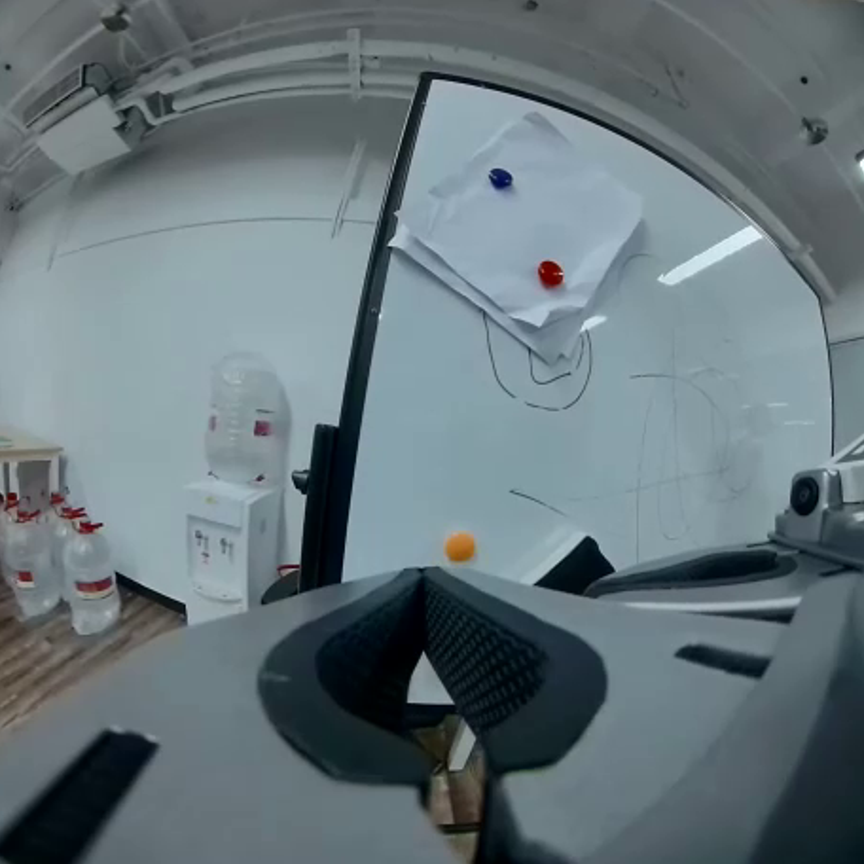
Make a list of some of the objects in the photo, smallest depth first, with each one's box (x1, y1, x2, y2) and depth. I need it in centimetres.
orange round magnet: [443, 532, 476, 563]; 25.8 cm
red round magnet: [538, 260, 565, 288]; 26.6 cm
white paper sheet: [390, 225, 587, 364]; 26.9 cm
white paper sheet: [400, 112, 642, 328]; 27.3 cm
white water dispenser: [184, 477, 280, 623]; 89.5 cm
clear plastic water bottle: [205, 352, 288, 485]; 98.5 cm

